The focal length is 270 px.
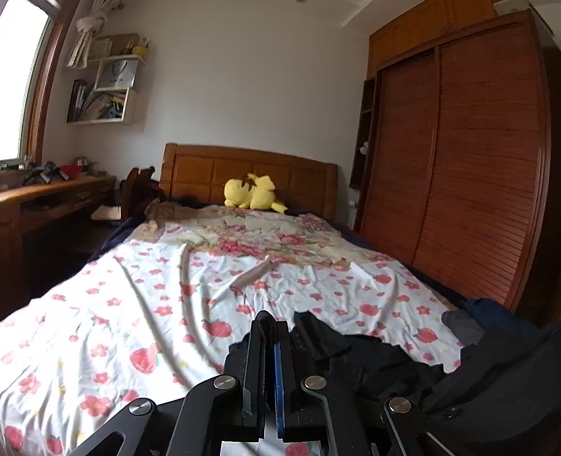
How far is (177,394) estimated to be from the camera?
389mm

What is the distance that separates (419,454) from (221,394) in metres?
0.06

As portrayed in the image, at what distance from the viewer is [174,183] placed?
2.40 metres

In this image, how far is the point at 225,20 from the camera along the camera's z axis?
2.13m

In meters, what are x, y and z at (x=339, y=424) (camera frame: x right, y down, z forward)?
(0.015, 0.048, 0.056)

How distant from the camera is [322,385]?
0.07m

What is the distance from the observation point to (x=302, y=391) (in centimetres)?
7.3

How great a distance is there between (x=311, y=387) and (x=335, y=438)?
22mm

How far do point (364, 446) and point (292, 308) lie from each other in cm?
67.1

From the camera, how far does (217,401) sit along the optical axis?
0.216ft

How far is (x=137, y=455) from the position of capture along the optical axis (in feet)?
0.14

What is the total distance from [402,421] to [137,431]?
6.8cm

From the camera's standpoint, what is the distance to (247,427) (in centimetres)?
6.0

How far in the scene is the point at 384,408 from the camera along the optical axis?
0.06 metres

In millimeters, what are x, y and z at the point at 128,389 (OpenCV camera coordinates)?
(-261, 268, 370)

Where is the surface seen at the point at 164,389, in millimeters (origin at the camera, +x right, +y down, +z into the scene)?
(-200, 273, 396)
